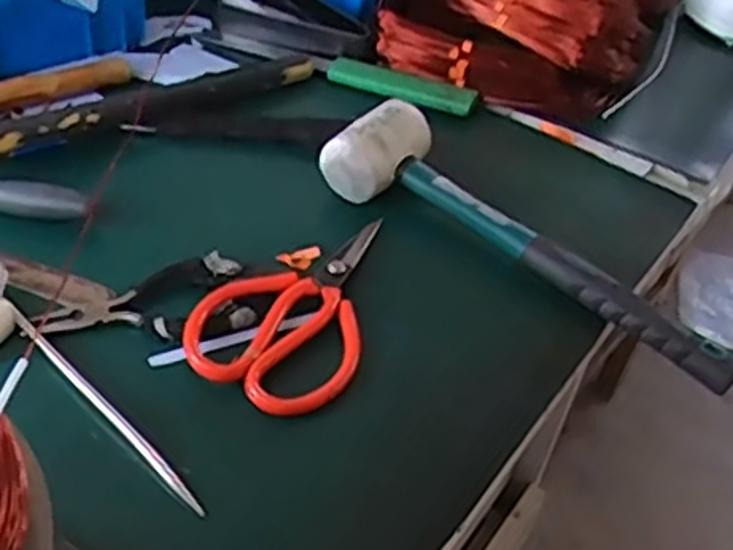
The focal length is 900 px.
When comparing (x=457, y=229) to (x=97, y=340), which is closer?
(x=97, y=340)

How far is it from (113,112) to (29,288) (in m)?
0.156

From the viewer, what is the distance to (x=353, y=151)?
0.573 meters

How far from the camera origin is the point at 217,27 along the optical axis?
2.459 ft

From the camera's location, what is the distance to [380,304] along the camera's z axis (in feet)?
1.732

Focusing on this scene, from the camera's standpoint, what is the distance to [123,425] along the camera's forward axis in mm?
447

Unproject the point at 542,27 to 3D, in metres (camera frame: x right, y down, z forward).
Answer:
(0.131, -0.185, 0.697)

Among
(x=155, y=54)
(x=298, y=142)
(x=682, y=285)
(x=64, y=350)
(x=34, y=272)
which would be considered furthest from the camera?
(x=682, y=285)

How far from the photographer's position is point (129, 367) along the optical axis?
1.584ft

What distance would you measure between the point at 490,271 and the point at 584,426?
0.926m

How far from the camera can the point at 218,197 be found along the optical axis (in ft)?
2.110

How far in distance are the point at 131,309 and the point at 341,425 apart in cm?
13.7

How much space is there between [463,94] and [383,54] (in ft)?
0.265

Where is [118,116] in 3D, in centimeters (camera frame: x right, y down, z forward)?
(-17.2, -11.0, 61.7)

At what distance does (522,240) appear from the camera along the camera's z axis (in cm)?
56.5

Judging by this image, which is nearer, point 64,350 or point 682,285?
point 64,350

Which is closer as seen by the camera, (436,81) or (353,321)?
(353,321)

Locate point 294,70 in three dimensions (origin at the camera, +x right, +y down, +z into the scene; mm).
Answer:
(-55, -154, 684)

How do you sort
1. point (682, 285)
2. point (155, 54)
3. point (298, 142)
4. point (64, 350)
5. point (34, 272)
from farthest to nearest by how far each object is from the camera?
point (682, 285) > point (155, 54) > point (298, 142) > point (34, 272) > point (64, 350)

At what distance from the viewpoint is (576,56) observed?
683mm

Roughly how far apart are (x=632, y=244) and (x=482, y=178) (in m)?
0.119

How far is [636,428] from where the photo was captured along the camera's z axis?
143.9 cm

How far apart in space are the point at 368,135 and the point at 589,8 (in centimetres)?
22.9
